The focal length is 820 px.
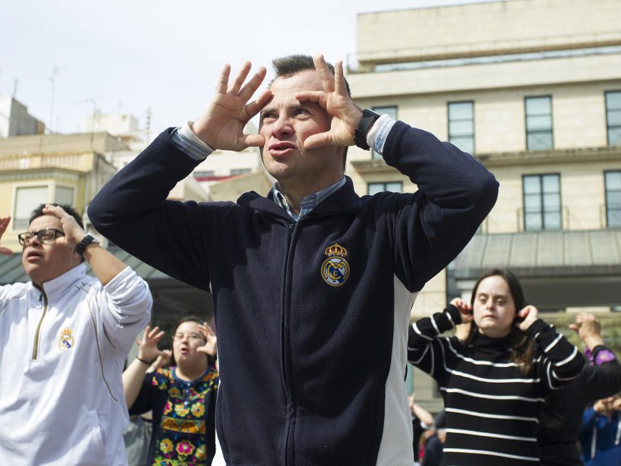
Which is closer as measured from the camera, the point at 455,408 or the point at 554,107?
the point at 455,408

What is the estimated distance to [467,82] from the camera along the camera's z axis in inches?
1468

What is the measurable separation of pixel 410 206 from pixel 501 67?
36.1 m

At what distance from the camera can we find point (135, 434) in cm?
780

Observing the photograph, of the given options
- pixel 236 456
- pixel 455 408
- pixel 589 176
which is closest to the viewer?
pixel 236 456

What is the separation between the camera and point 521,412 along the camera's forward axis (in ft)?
17.0

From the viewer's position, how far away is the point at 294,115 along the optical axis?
10.1 ft

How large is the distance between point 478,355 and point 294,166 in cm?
291

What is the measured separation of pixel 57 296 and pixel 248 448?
2574mm

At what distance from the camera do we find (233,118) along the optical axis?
315 cm

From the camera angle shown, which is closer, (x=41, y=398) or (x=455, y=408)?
(x=41, y=398)

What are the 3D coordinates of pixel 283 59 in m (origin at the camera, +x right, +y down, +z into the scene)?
(-0.11, -0.69, 3.26)

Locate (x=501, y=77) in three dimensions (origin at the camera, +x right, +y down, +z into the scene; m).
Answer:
(8.65, -7.01, 37.07)

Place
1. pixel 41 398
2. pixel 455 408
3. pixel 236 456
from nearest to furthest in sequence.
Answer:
pixel 236 456 → pixel 41 398 → pixel 455 408

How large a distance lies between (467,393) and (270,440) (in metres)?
2.85

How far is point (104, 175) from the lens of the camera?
4611 cm

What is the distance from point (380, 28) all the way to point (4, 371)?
3872cm

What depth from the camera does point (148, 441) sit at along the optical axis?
7864 mm

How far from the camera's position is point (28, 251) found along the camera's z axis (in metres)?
4.95

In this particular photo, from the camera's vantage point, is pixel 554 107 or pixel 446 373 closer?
pixel 446 373

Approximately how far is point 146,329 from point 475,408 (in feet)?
7.97

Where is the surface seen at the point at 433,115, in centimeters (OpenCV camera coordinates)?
(565, -538, 3758)

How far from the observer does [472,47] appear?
3971cm
